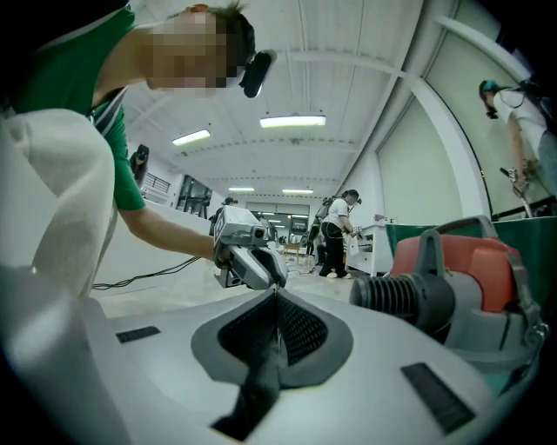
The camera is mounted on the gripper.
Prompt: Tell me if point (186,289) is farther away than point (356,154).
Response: No.

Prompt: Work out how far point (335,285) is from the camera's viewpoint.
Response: It's roughly 1.34 meters from the lens.

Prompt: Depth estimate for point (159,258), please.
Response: Maybe 0.74 meters.

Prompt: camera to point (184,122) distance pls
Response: 2.27 meters, roughly.

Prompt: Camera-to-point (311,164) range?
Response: The camera is 3.70 meters from point (311,164).

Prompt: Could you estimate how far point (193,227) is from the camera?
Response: Roughly 1.06 meters from the viewpoint.

